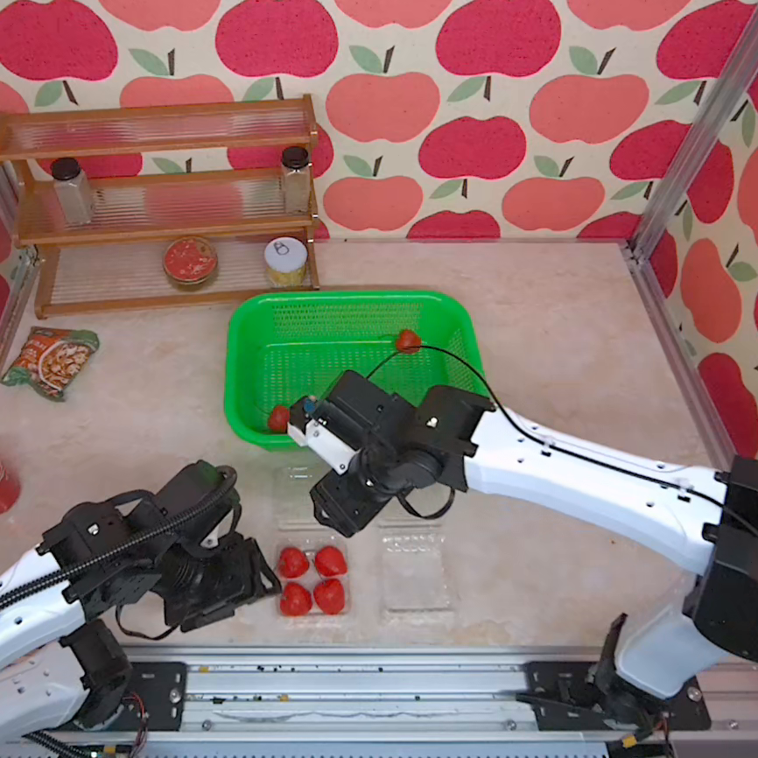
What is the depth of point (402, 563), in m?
0.86
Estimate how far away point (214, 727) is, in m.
0.75
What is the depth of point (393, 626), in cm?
80.5
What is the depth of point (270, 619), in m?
0.81
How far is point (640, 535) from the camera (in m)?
0.47
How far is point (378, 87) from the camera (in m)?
1.04
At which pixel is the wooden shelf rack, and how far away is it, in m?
(122, 207), 1.168 m
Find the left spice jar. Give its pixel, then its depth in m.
(68, 175), 0.986 m
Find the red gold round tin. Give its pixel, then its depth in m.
(190, 263), 1.138 m
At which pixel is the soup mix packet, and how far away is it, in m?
(52, 361), 1.040 m
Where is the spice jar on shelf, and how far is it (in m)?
(296, 170), 1.002 m
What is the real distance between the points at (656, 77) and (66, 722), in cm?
117.0
